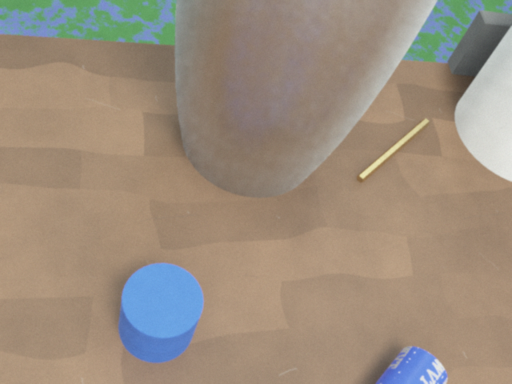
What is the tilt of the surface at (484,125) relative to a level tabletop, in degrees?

90

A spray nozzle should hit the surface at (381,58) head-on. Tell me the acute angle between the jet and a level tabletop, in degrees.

2

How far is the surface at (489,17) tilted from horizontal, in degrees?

1

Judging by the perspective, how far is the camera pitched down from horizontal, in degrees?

53

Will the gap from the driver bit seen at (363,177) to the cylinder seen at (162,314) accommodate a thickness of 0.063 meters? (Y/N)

Y

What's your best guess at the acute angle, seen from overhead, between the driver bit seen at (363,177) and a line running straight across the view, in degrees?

47

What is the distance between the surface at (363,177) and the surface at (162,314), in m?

0.134

